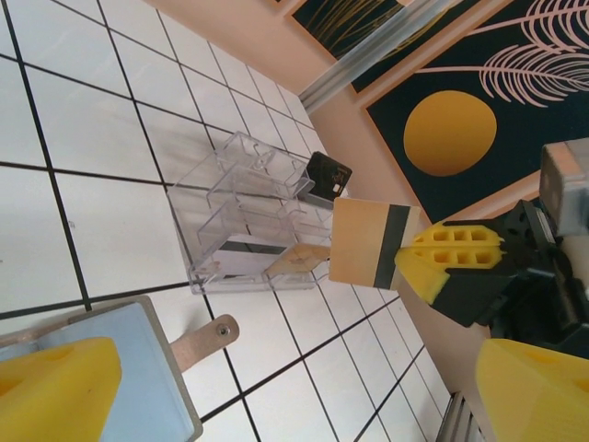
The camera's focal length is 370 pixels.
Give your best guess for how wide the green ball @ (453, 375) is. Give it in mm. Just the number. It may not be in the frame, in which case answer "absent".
absent
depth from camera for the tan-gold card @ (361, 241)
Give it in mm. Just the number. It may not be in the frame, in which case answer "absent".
252
